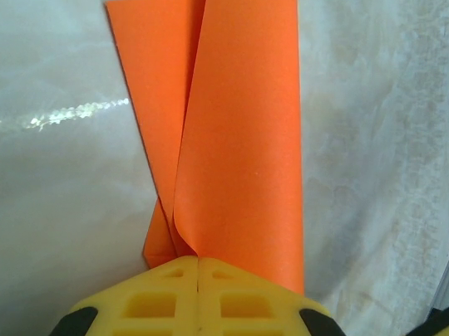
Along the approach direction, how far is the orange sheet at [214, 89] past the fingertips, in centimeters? 1.9
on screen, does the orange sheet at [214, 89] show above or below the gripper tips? above
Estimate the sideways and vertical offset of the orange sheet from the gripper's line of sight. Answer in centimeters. right 0.4 / up 4.9
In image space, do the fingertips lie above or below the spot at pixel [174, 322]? above
